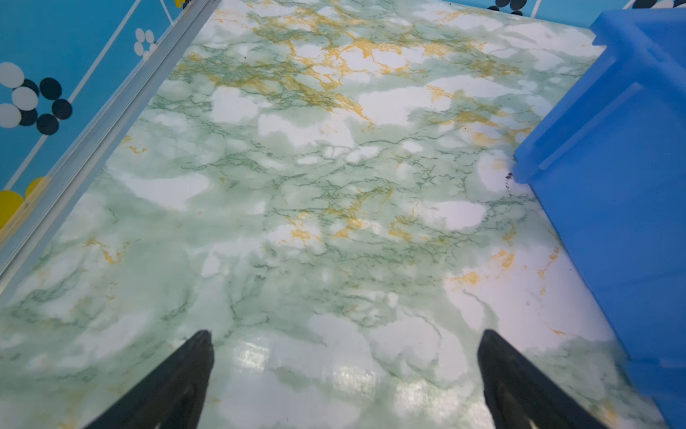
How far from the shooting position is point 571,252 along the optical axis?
20.2 cm

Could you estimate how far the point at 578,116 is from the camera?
16.7 cm

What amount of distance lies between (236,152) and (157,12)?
231 mm

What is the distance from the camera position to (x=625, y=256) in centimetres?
16.6

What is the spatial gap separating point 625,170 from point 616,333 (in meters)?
0.10

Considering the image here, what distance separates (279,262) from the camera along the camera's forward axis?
188 millimetres

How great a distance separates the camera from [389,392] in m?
0.17

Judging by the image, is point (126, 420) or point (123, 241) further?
point (123, 241)

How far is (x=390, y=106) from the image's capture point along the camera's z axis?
0.25 metres

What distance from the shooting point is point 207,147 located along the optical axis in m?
0.22

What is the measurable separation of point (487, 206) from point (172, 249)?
9.21 inches

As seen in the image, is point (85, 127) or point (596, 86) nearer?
point (596, 86)

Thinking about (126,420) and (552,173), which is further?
(552,173)

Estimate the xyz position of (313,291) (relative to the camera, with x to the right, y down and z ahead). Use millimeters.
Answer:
(-19, 46, 182)

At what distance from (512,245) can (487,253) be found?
21mm

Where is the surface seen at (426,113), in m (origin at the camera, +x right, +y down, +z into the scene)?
(0.080, -0.091, 0.252)

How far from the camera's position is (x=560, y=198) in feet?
0.65

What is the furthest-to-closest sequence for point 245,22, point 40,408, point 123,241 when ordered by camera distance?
point 245,22
point 123,241
point 40,408

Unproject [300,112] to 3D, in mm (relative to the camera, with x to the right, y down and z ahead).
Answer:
(-38, -88, 239)

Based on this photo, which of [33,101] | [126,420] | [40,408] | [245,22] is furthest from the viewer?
[245,22]

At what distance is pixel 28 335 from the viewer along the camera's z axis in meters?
0.16

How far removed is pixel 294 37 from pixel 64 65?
20.4 centimetres

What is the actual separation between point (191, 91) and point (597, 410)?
0.36 metres
